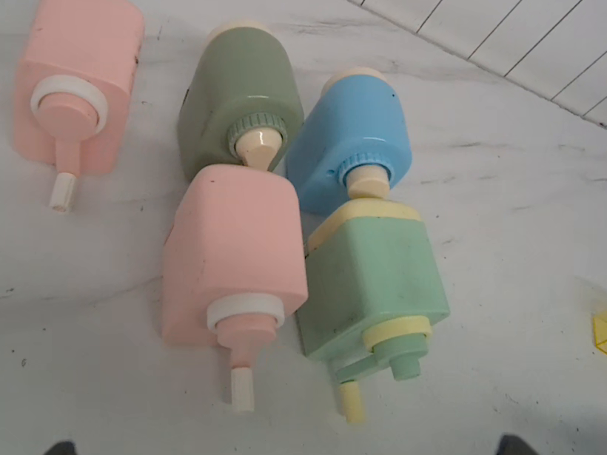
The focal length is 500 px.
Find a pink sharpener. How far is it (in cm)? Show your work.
Position in the image: (76, 68)
Endpoints: (14, 86), (128, 109)
Apparent size = sqrt((128 - 14)^2 + (109 - 86)^2) = 116 px
Real size ≈ 5.4 cm
Depth = focal length * real size / apparent size = 500 * 5.4 / 116 = 23.3 cm
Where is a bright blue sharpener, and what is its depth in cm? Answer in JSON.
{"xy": [348, 154], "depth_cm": 29.9}
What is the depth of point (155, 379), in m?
0.250
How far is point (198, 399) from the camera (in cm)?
25.5
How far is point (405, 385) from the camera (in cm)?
31.3
